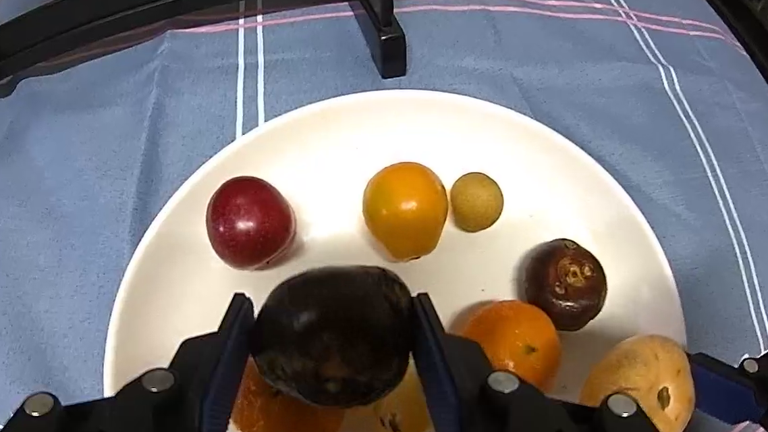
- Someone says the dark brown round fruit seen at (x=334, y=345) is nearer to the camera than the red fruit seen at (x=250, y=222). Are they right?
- Yes.
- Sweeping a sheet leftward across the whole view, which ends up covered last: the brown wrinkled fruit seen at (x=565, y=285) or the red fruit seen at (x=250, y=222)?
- The red fruit.
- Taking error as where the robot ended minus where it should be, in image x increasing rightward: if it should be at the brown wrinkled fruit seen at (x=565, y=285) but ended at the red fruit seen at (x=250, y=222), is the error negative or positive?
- Negative.
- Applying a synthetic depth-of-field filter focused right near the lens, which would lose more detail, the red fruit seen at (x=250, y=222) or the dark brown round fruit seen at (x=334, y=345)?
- The red fruit.
